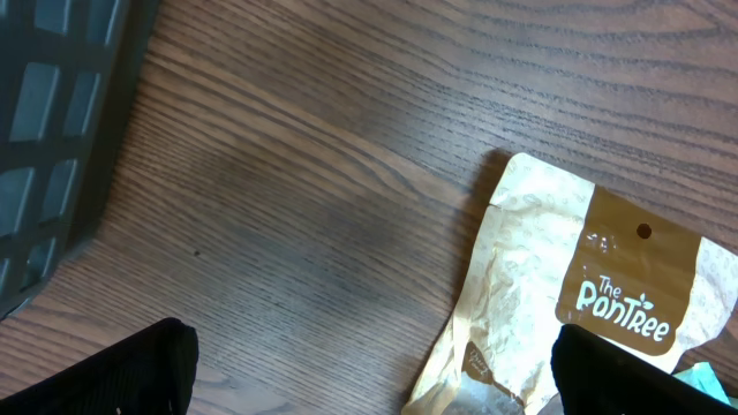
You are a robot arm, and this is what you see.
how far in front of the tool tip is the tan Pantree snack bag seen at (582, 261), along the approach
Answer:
Approx. 7.4 centimeters.
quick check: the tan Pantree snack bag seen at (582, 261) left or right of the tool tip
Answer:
Right, I think.
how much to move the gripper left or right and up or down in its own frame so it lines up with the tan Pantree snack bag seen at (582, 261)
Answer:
It's 9.9 centimeters to the right and 2.6 centimeters down.
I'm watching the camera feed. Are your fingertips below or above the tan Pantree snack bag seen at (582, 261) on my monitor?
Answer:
The fingertips appear below the tan Pantree snack bag seen at (582, 261) in the photo.
